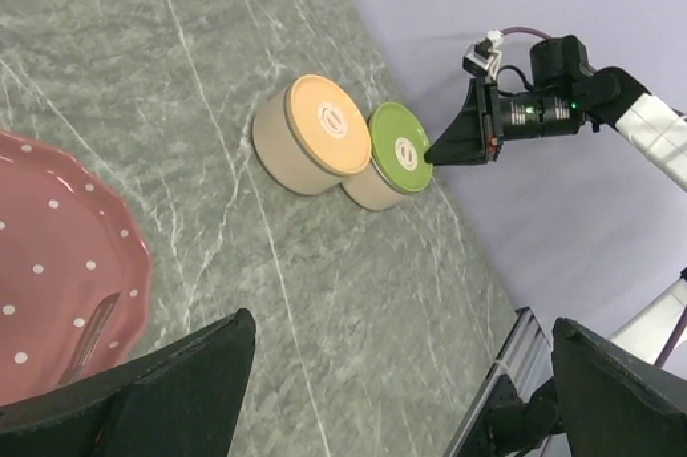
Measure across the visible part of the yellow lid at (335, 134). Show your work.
True size: about 11.4 cm
Opposite edges: (298, 79), (360, 171)
Size in pixels = sqrt((360 - 298)^2 + (171 - 79)^2) = 111 px
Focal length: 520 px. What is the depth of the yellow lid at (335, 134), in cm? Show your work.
Distance from the camera = focal length * true size / size in pixels = 520 * 11.4 / 111 = 53.4 cm
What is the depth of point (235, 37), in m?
0.585
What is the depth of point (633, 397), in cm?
9.3
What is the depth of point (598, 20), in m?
0.729
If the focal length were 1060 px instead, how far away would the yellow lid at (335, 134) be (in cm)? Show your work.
Distance from the camera = focal length * true size / size in pixels = 1060 * 11.4 / 111 = 108.9 cm
